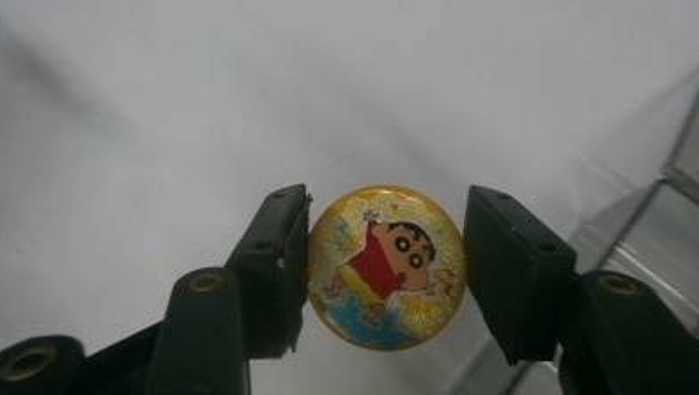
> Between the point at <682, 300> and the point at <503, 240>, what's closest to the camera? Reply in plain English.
The point at <503, 240> is nearer the lens.
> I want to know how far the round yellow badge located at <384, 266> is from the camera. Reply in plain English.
Around 85 millimetres.
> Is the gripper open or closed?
closed on an object
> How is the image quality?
dim and slightly blurry
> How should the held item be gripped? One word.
gently
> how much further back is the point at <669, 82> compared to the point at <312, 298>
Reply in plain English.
Around 124 millimetres, I think.
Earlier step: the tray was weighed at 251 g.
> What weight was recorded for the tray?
251 g
